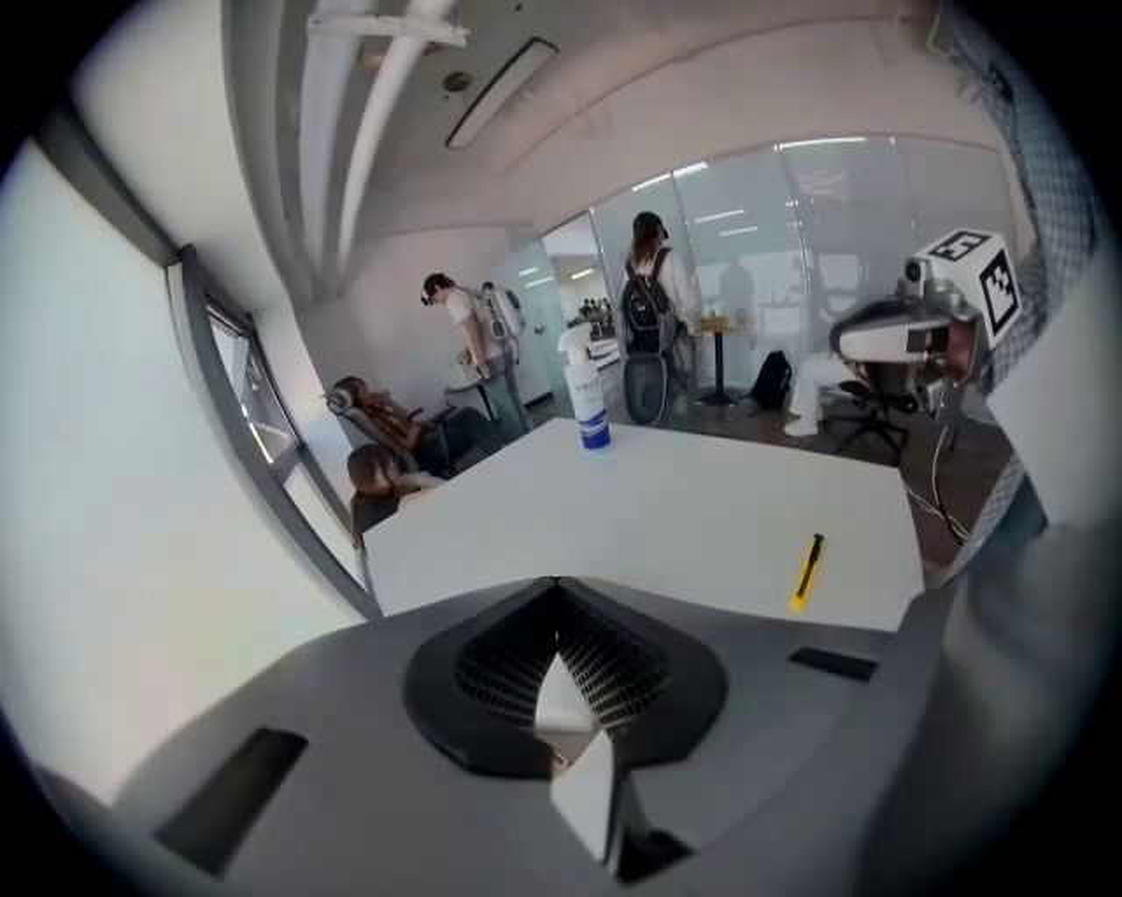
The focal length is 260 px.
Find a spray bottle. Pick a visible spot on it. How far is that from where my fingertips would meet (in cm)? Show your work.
Where the fingertips would meet: pixel (575, 569), depth ~ 11.0 cm
Spray bottle: pixel (582, 375), depth ~ 46.4 cm
Forward = object depth - fingertip depth = 46.4 - 11.0 = 35.4 cm
Right of the fingertips ~ 3.9 cm
Down from the fingertips ~ -18.4 cm
Straight-line distance = sqrt(forward**2 + right**2 + down**2) = sqrt(35.4**2 + 3.9**2 + (-18.4)**2) = 40.1 cm
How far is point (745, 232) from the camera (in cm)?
173.1
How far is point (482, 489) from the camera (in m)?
0.526
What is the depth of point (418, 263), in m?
2.331
